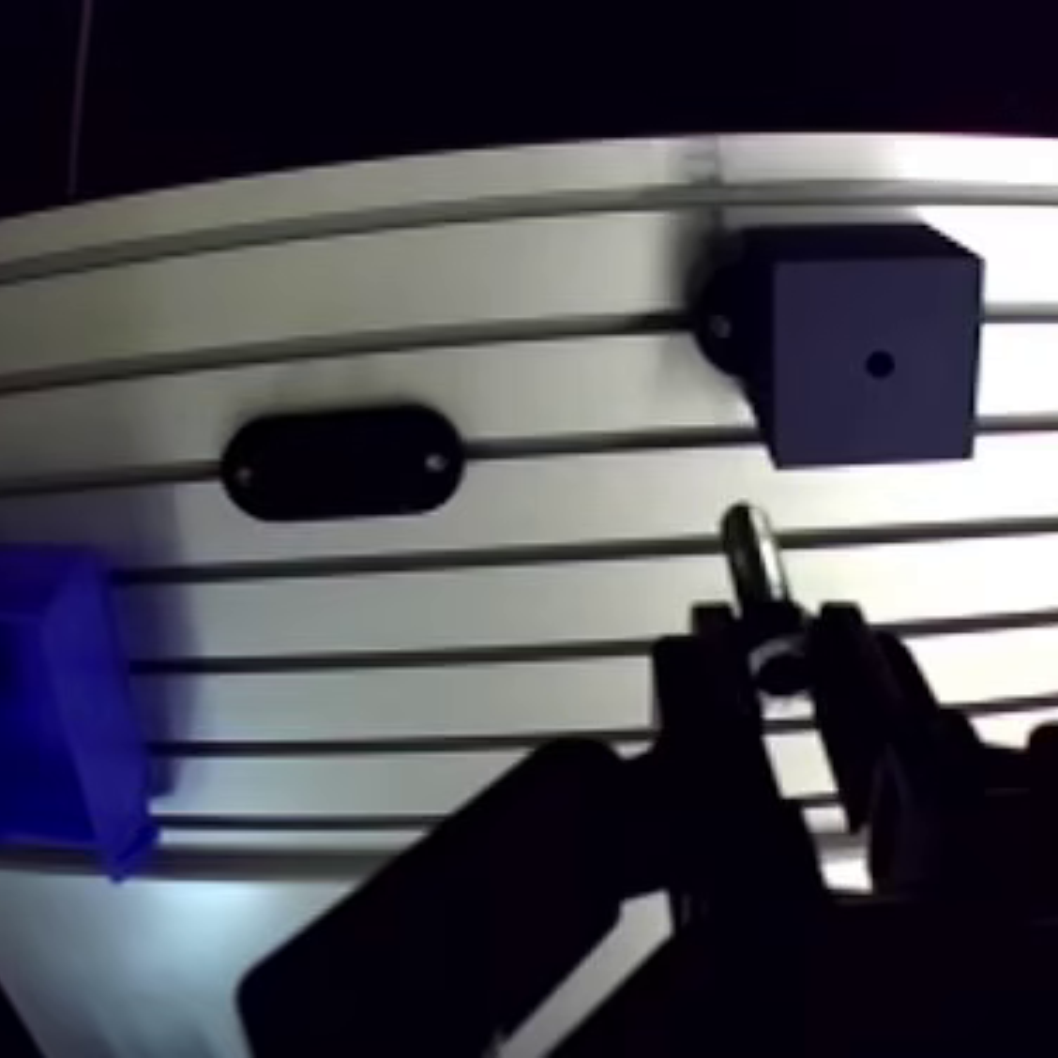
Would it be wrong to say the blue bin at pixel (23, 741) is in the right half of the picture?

Yes

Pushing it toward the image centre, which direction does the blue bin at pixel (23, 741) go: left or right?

Right

